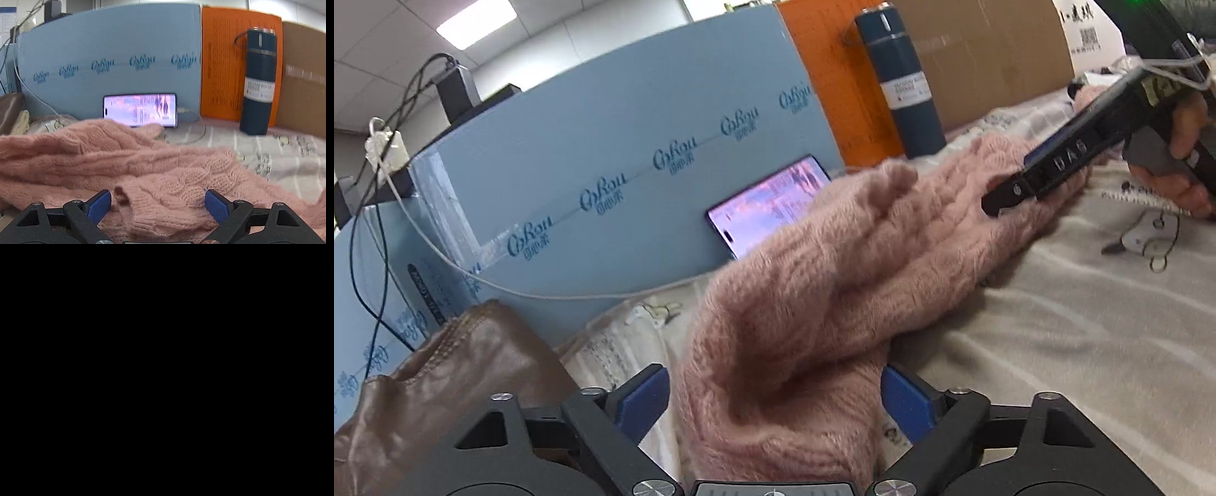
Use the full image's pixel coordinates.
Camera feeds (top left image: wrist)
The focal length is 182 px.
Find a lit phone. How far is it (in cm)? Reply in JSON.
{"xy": [140, 110], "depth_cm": 38.0}
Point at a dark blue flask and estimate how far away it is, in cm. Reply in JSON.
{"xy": [259, 84], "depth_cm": 29.0}
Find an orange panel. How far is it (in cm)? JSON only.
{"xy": [223, 60], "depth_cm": 36.6}
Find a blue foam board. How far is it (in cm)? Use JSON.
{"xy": [114, 48], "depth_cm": 33.4}
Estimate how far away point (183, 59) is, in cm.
34.2
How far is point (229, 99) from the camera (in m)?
0.405
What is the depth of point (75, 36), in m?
0.319
